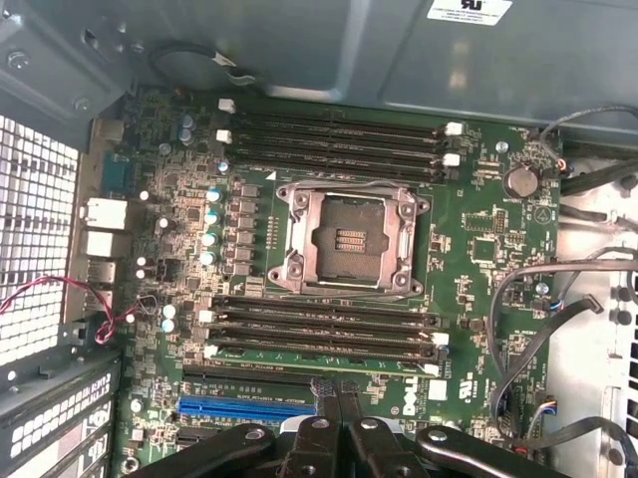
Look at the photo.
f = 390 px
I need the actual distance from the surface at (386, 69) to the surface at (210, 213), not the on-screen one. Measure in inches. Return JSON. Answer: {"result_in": 5.5}
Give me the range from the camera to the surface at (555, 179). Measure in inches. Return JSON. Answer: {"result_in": 10.7}
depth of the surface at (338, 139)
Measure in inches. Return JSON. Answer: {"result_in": 10.5}
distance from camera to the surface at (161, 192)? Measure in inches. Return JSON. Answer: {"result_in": 10.4}
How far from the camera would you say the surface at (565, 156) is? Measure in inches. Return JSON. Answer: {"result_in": 11.2}
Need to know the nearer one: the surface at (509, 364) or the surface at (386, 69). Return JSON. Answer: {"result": "surface at (386, 69)"}
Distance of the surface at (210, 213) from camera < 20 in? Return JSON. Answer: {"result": true}
